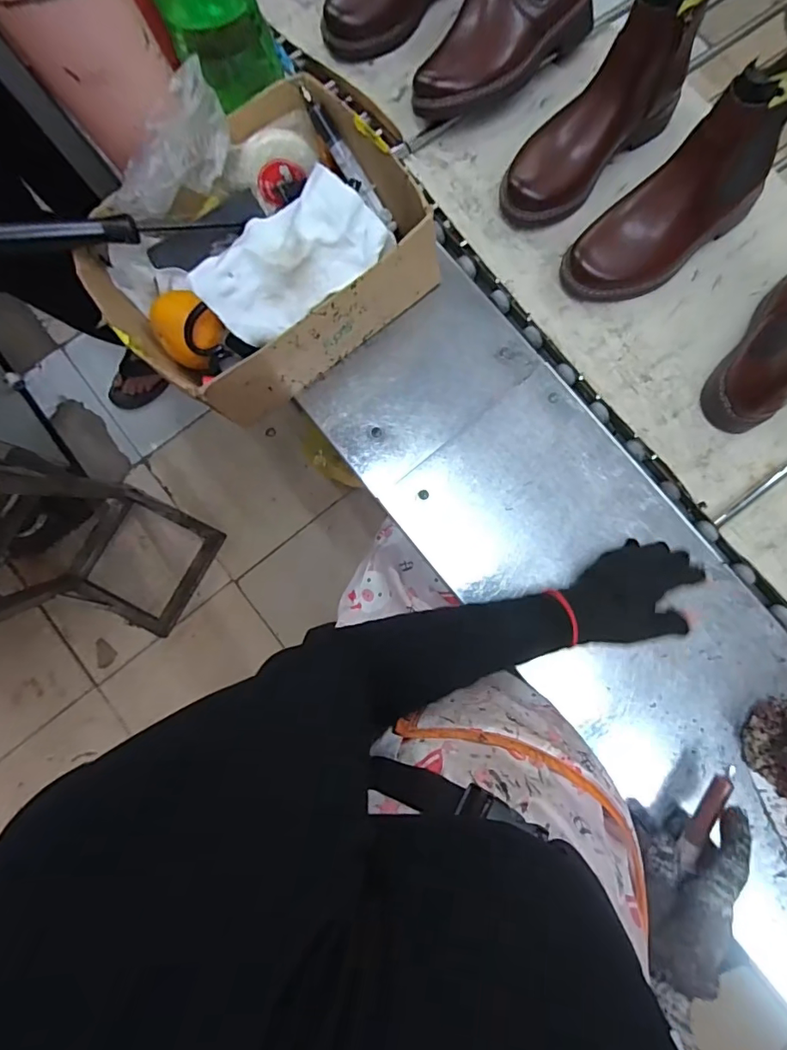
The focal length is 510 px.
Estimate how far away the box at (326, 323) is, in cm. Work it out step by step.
Edges: (151, 366), (390, 153)
Actual span across the view: about 31.4 cm
Span in pixels = sqrt((390 - 151)^2 + (366 - 153)^2) = 320 px
Depth = focal length * actual span / span in pixels = 510 * 31.4 / 320 = 50.0 cm
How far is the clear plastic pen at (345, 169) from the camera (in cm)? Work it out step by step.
Edges: (302, 87), (396, 235)
Actual span across the view: about 17.5 cm
Span in pixels = sqrt((396 - 302)^2 + (235 - 87)^2) = 175 px
Depth = focal length * actual span / span in pixels = 510 * 17.5 / 175 = 51.0 cm
